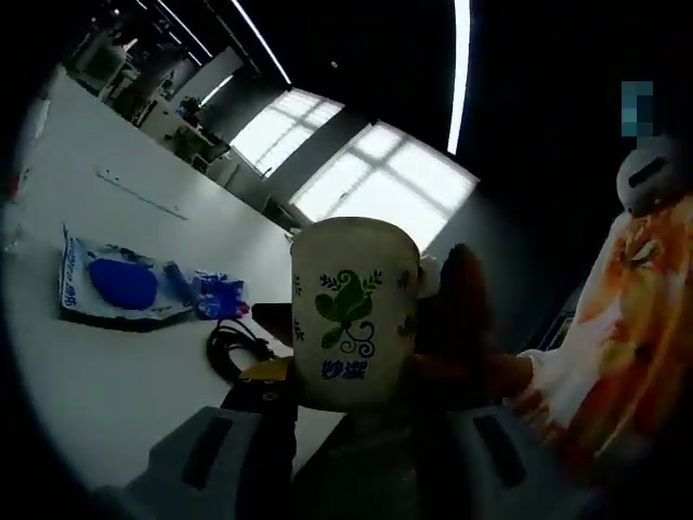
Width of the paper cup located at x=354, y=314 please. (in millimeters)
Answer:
The physical width of the paper cup located at x=354, y=314 comes out to 57 millimeters.
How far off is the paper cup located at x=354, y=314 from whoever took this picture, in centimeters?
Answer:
The paper cup located at x=354, y=314 appears at a camera distance of 9.1 centimeters.
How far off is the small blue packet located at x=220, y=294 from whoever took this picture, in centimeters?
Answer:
The camera sees the small blue packet located at x=220, y=294 at a depth of 35.5 centimeters.
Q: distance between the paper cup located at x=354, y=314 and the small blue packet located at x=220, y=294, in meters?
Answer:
The 3D distance between the paper cup located at x=354, y=314 and the small blue packet located at x=220, y=294 comes to 0.358 meters.
